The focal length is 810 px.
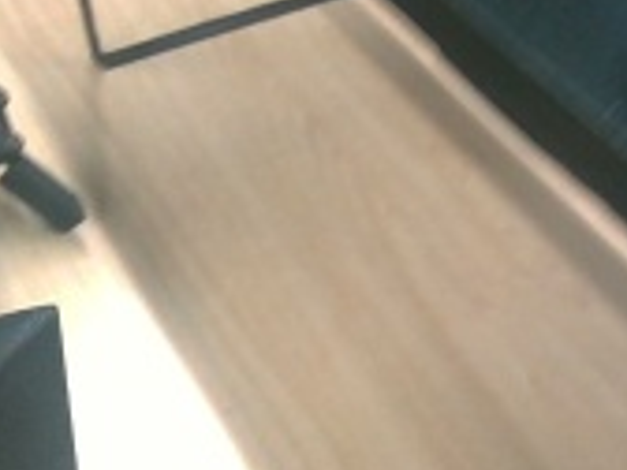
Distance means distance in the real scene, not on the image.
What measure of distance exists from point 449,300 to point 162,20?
0.265 meters

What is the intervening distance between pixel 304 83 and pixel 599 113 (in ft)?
1.120

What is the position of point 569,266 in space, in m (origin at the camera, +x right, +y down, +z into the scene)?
(0.124, 0.015, 0.386)

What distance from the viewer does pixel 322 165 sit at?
43.1 cm

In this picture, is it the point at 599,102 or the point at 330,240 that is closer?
the point at 599,102

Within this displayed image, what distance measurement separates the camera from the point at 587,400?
33.8 cm

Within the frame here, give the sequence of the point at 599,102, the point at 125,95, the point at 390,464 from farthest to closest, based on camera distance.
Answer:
the point at 125,95 → the point at 390,464 → the point at 599,102

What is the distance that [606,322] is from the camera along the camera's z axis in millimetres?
363

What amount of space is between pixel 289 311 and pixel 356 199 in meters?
0.078

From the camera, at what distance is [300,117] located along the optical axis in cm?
45.6

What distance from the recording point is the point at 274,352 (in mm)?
355

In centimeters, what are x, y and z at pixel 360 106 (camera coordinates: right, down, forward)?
(2.7, -7.2, 46.3)

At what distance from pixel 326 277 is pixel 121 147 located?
5.45 inches

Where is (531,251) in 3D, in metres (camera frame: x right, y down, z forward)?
(0.107, 0.008, 0.392)

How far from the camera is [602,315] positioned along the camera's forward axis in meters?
0.367

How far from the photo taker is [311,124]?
0.452 metres

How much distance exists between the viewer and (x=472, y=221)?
405 mm

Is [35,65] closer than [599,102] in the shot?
No

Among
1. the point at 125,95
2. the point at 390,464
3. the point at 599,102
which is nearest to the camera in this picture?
the point at 599,102

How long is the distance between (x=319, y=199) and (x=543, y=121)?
10.38 inches

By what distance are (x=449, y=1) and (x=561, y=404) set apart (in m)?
0.219

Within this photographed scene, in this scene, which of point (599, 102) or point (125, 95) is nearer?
point (599, 102)

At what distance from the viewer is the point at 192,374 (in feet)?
1.141
